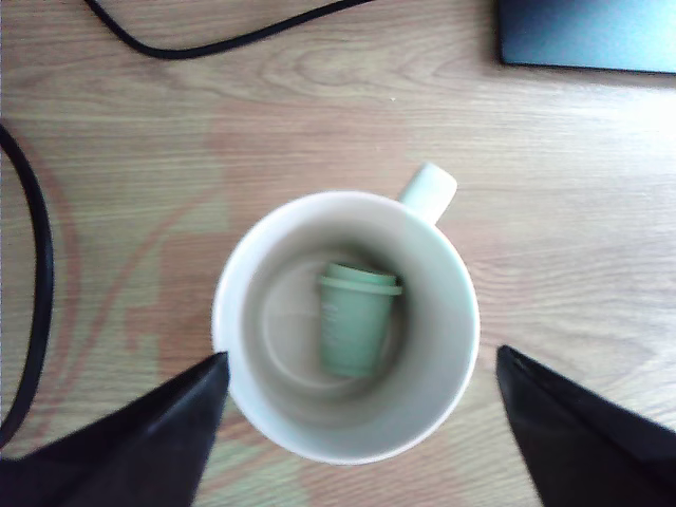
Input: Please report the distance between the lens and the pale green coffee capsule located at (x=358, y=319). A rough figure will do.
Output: Somewhere near 8 inches.
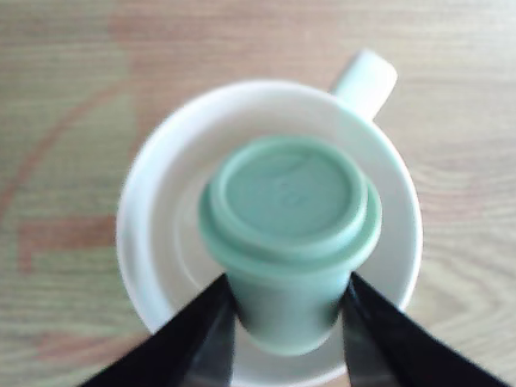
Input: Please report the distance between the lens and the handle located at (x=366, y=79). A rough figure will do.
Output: Somewhere near 7 inches.
